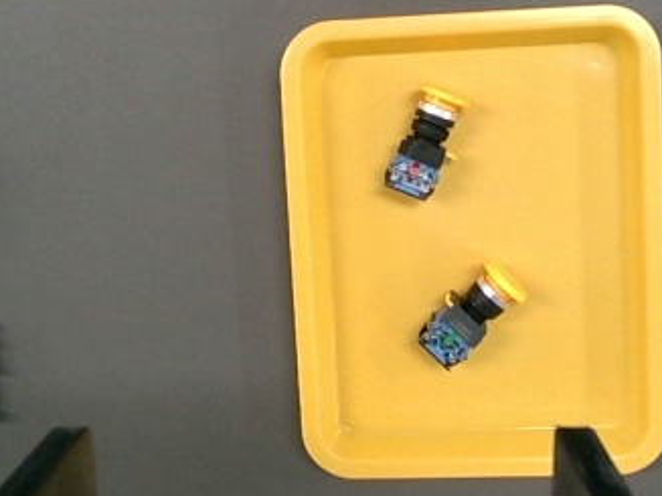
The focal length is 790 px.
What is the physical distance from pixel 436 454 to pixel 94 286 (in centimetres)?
29.4

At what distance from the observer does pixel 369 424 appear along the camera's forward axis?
614 millimetres

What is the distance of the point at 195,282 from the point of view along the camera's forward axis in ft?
2.023

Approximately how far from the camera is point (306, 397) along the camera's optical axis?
59.1 centimetres

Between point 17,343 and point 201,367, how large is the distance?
0.152m

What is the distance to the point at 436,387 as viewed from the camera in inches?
23.74

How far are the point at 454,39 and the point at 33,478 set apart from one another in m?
0.473

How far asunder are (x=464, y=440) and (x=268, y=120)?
283 millimetres

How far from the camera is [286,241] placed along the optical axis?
1.976 ft

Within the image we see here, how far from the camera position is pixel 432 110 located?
21.21 inches

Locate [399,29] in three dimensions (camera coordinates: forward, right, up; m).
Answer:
(0.541, 0.049, 0.154)

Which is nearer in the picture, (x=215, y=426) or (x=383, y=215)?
(x=383, y=215)

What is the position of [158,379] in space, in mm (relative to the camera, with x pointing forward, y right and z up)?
(634, -135, -103)

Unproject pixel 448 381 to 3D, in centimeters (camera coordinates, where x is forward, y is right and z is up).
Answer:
(60.1, 8.9, -10.0)

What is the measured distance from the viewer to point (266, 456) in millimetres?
633

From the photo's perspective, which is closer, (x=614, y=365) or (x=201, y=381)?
(x=614, y=365)

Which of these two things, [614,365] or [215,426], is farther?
[215,426]

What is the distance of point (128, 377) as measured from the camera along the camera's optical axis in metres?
0.637

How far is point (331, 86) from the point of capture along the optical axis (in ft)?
1.885

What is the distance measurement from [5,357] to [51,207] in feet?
0.425

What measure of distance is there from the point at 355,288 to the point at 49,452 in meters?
0.460
